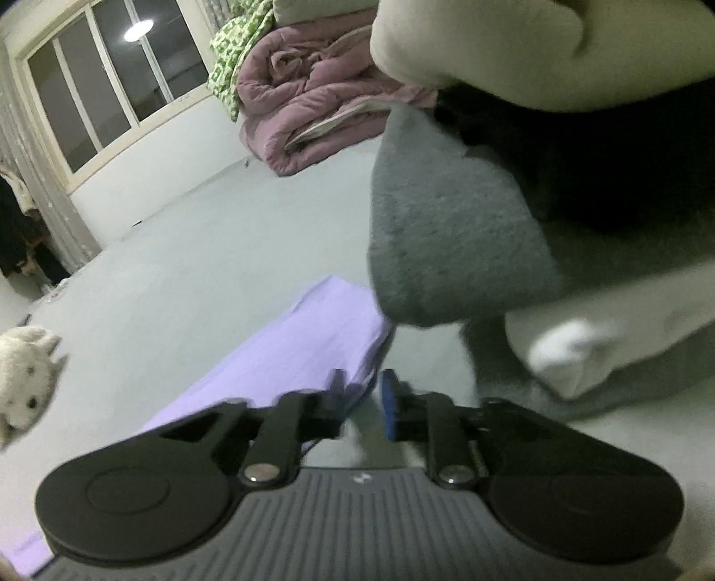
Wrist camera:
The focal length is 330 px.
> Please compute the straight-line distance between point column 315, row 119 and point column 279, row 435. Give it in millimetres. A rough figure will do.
678
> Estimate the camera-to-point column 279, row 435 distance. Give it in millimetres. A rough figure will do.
71
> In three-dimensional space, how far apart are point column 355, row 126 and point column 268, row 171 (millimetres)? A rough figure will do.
231
